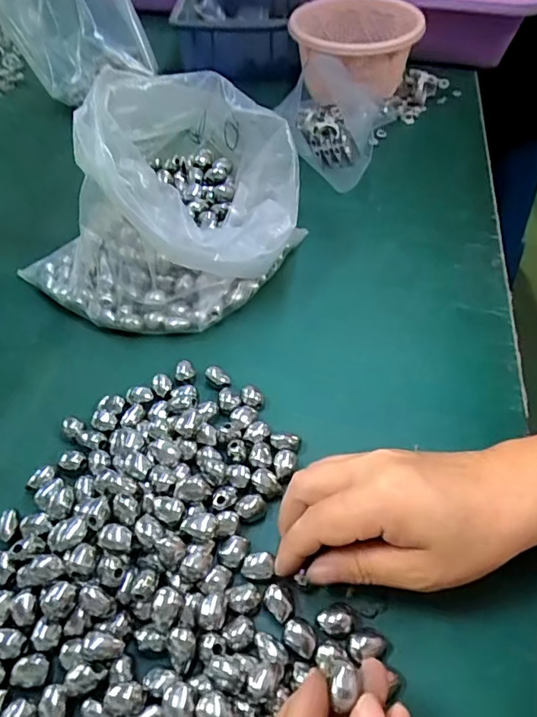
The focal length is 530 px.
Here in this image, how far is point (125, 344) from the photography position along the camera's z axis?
16.18 inches

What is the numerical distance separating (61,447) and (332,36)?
0.635 meters

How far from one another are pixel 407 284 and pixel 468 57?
0.425 meters

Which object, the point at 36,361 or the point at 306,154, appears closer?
the point at 36,361

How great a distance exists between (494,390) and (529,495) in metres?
0.139

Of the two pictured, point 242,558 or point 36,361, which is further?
point 36,361

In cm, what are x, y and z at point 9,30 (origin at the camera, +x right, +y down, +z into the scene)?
(-30.5, -38.5, 62.3)

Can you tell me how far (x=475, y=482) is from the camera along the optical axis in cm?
25.4

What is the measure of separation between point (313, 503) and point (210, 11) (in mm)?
827

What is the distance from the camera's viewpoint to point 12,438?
14.18 inches

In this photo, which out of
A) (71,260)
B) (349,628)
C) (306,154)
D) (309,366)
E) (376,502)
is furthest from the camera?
(306,154)

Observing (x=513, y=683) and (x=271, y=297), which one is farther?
(x=271, y=297)

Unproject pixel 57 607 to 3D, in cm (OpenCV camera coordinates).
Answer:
(-10.8, 12.8, 27.2)

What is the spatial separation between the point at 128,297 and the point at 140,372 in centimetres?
6.7

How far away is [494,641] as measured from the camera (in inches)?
10.83

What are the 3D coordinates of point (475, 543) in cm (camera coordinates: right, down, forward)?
(9.5, 8.5, 24.4)

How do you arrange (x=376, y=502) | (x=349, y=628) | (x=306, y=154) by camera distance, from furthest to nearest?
(x=306, y=154), (x=349, y=628), (x=376, y=502)

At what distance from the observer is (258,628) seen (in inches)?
11.04

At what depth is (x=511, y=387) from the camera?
0.378 metres

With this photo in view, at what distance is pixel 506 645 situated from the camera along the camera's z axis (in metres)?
0.274

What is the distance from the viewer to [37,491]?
1.067 feet

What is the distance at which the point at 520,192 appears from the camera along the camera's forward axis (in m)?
1.121

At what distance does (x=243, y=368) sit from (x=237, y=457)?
0.084 meters
